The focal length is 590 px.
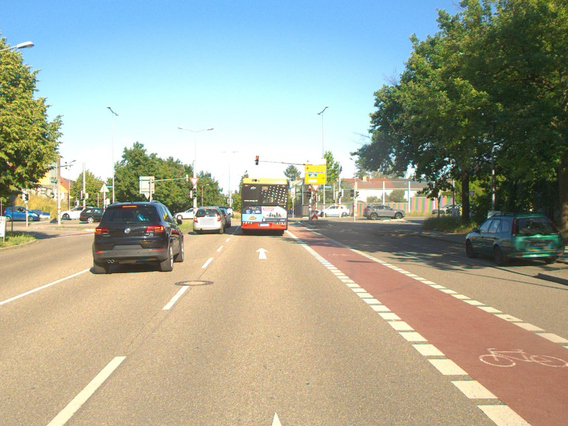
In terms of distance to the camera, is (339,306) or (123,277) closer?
(339,306)

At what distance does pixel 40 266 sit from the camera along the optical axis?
56.3 ft

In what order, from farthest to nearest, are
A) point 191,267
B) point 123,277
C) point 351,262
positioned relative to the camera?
point 351,262 > point 191,267 > point 123,277

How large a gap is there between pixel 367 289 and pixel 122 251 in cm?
558

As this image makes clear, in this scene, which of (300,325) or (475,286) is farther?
(475,286)

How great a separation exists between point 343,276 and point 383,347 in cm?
705

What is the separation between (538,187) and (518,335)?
24.4m

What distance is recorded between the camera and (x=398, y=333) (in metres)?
7.46

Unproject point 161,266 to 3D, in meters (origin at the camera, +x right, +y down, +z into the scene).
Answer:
(-2.87, 1.20, 13.86)

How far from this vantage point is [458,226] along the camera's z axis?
3394cm

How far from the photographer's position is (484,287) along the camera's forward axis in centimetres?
1222

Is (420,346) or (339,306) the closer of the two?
(420,346)

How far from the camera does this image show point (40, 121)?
94.8 ft

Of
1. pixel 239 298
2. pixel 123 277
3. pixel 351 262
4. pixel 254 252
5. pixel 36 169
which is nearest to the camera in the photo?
pixel 239 298

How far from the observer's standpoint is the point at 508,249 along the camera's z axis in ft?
54.8

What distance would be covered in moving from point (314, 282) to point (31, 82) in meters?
22.4

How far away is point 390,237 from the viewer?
1295 inches

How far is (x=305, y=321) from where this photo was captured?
8.25 meters

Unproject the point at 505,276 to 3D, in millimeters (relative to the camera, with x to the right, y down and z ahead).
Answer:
(5391, 1467, 14435)

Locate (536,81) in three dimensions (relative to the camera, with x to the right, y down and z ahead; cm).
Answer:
(1002, -498, 2353)

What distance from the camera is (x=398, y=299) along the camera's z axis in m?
10.3

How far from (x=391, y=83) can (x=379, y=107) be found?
1.92 meters

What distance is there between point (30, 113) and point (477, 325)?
2603 centimetres
